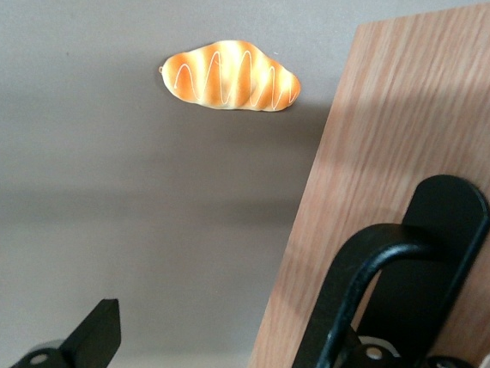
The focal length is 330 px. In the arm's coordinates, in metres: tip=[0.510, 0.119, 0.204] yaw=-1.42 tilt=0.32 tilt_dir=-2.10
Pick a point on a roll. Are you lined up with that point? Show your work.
Roll: pixel (231, 76)
Going straight down, the gripper lands at: (179, 162)
Offset right in the picture ~ 0.050 m
Offset up in the picture ~ 0.089 m
Picture right, in the arm's axes = (cos(yaw), sin(yaw)) = (cos(-1.42), sin(-1.42)) = (0.150, -0.989)
Picture up, in the arm's axes = (-sin(yaw), cos(yaw)) = (0.989, 0.150)
Move = offset right * picture right + offset up * picture up = 0.050 * (0.150, -0.989) + 0.089 * (0.989, 0.150) = (0.096, -0.036) m
New position = tip + move = (0.510, 0.119) + (0.096, -0.036) = (0.606, 0.083) m
Distance to move = sqrt(0.096**2 + (-0.036)**2) = 0.103 m
Lined up (within 0.02 m)? 0.103 >= 0.02, so no
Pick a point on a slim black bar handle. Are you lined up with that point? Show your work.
Slim black bar handle: pixel (366, 261)
Going straight down, the gripper lands at: (179, 162)
Offset right in the picture ~ 0.043 m
Offset up in the picture ~ 0.042 m (as if seen from straight overhead; perspective puts the point's pixel below the landing spot)
Picture right, in the arm's axes = (cos(yaw), sin(yaw)) = (cos(-1.42), sin(-1.42)) = (0.150, -0.989)
Picture up, in the arm's axes = (-sin(yaw), cos(yaw)) = (0.989, 0.150)
Move = offset right * picture right + offset up * picture up = 0.043 * (0.150, -0.989) + 0.042 * (0.989, 0.150) = (0.048, -0.036) m
New position = tip + move = (0.510, 0.119) + (0.048, -0.036) = (0.558, 0.083) m
Distance to move = sqrt(0.048**2 + (-0.036)**2) = 0.060 m
Lined up (within 0.02 m)? 0.060 >= 0.02, so no
